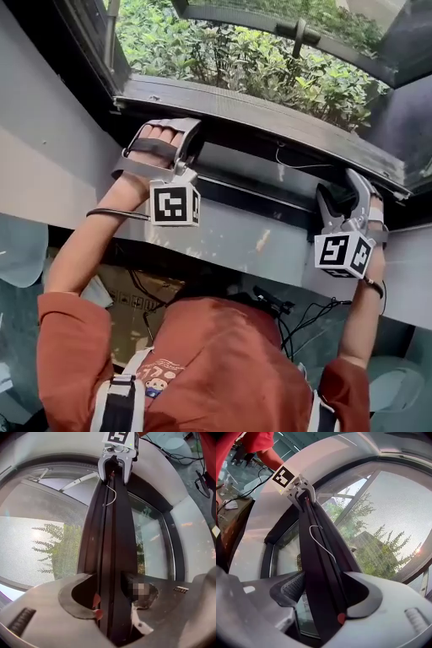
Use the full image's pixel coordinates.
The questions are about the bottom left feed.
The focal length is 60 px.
**Question:** point (x=151, y=520) vs point (x=106, y=489), which is further away
Reply in plain English.
**Answer:** Of point (x=151, y=520) and point (x=106, y=489), the more distant from the viewpoint is point (x=151, y=520).

**Question:** From the camera, how far is point (x=68, y=494)? Reply in plain English.
**Answer:** The distance from the camera to point (x=68, y=494) is 39.9 centimetres.

**Question:** Okay, point (x=161, y=492) versus point (x=168, y=552): which one's closer to the camera? Reply in plain English.
**Answer:** Comparing point (x=161, y=492) and point (x=168, y=552), the smaller distance from the camera belongs to point (x=161, y=492).

**Question:** I'd like the distance from the camera to point (x=70, y=493). Reply in plain English.
**Answer:** Point (x=70, y=493) sits 39.9 centimetres from the camera.

**Question:** the depth at point (x=165, y=539)? Reply in plain English.
**Answer:** Judging by eye, point (x=165, y=539) is 50.3 centimetres from the camera.

**Question:** I want to know how far point (x=70, y=493) is from point (x=68, y=494). Reply in plain English.
**Answer:** The straight-line distance between point (x=70, y=493) and point (x=68, y=494) is 1.2 centimetres.

